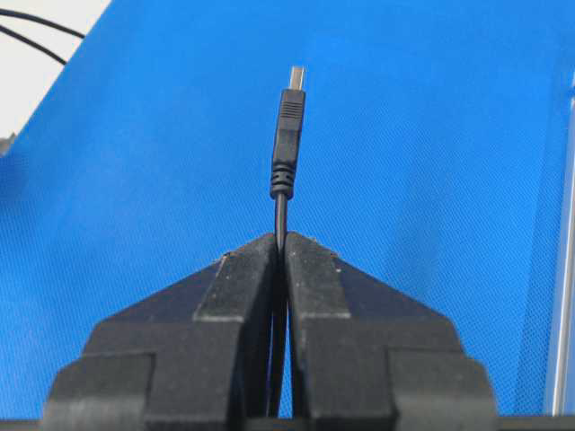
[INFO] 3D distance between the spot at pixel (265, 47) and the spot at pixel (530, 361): 0.190 m
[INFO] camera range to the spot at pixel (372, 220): 0.247 m
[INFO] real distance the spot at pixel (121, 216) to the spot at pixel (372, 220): 0.107 m
